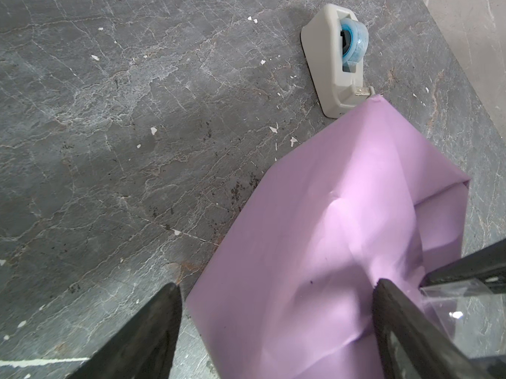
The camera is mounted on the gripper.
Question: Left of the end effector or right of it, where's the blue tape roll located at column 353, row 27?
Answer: right

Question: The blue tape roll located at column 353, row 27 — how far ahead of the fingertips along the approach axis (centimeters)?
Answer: ~24.1 cm

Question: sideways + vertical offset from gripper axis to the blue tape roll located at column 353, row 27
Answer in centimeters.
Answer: right: 8.7 cm and up: 8.3 cm

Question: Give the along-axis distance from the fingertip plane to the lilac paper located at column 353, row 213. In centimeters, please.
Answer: ~1.8 cm

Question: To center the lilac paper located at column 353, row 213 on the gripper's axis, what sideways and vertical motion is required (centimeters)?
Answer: right: 3.2 cm and up: 2.4 cm

